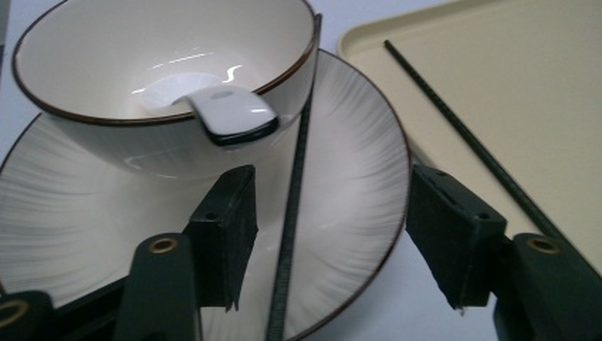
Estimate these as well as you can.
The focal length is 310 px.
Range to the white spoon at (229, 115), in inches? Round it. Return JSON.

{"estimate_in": 3}

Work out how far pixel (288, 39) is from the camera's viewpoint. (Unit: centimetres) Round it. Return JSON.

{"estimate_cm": 15}

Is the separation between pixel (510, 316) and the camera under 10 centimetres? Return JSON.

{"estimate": true}

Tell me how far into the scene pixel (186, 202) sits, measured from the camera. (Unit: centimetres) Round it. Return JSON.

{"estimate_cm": 16}

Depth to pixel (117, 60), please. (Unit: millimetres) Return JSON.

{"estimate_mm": 153}

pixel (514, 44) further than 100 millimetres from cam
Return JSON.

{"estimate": true}

